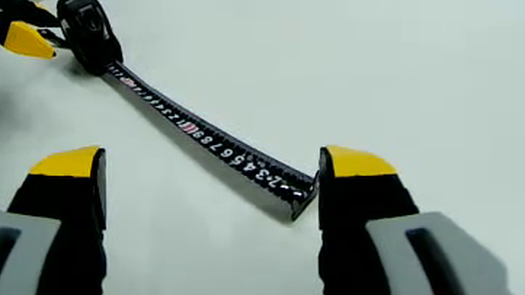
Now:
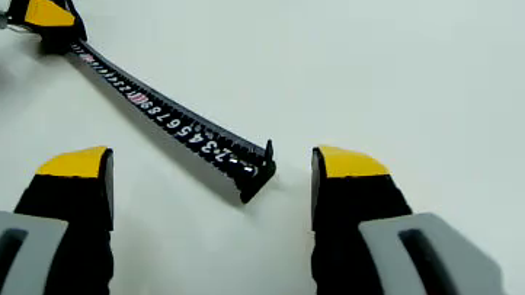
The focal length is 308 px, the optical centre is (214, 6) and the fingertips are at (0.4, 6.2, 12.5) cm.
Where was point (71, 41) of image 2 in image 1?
[108, 63]
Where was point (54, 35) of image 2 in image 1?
[89, 56]
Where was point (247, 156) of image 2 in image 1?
[297, 182]
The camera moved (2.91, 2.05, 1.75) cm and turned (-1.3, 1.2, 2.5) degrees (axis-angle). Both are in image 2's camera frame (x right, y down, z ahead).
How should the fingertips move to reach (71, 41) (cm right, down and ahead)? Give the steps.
Same point in image 1: (108, 63)
Lens distortion: too large to triangulate
Depth ≈ 29.8 cm
Right of the camera ≈ -15.0 cm
Down from the camera ≈ 3.6 cm
From the fingertips = (right, down, depth) − fingertips = (-15.0, 3.6, 29.8) − (0.4, 6.2, 12.5) = (-15.4, -2.6, 17.3) cm
Between the fingers? no
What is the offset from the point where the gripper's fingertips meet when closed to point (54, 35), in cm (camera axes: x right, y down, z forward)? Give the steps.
Same point in image 1: (89, 56)
Lens distortion: too large to triangulate
Depth ≈ 29.3 cm
Right of the camera ≈ -16.9 cm
Down from the camera ≈ 3.0 cm
From the fingertips = (right, down, depth) − fingertips = (-16.9, 3.0, 29.3) − (0.4, 6.2, 12.5) = (-17.3, -3.2, 16.8) cm
Between the fingers? no
